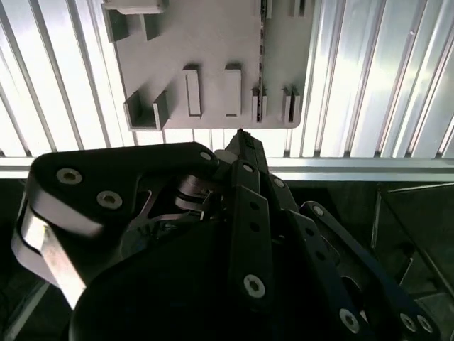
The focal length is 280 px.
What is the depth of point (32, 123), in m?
0.365
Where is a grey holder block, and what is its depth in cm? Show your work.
Pixel: (142, 118)
Endpoints: (125, 112), (168, 109)
Span in the image = sqrt((168 - 125)^2 + (112 - 109)^2) = 43 px
Physical span: about 4.8 cm
Distance = focal length * physical span / span in the image = 280 * 4.8 / 43 = 31.3 cm
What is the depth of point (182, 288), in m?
0.064
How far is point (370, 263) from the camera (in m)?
0.099
